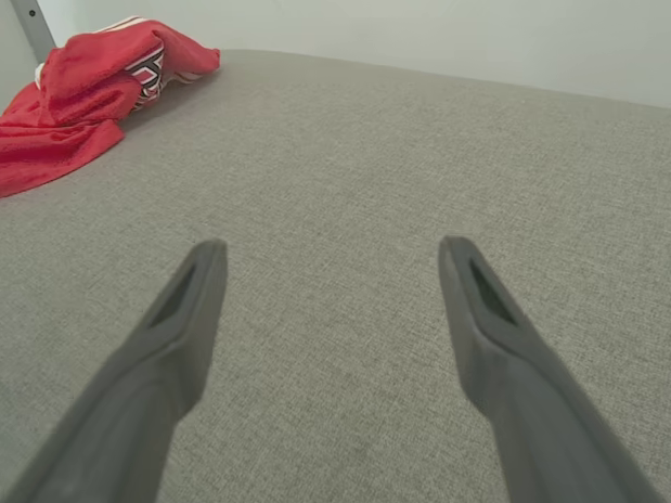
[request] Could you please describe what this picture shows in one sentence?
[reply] Two blurry grey gripper fingers reach over a grey, fabric-textured surface, with a crumpled red garment with black and white trim lying at the upper left and a pale wall behind.
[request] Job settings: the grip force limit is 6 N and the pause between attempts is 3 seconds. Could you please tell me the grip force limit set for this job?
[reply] 6 N
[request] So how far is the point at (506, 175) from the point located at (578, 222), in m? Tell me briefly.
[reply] It comes to 0.055 m.
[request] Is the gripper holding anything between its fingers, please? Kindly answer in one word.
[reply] No
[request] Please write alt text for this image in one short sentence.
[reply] A crumpled red garment lies on a grey textured surface in front of an open gripper.
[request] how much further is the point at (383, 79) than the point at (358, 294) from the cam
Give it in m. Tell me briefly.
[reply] Around 0.207 m deeper.
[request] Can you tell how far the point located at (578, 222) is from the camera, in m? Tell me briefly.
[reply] The camera is 0.257 m from the point located at (578, 222).
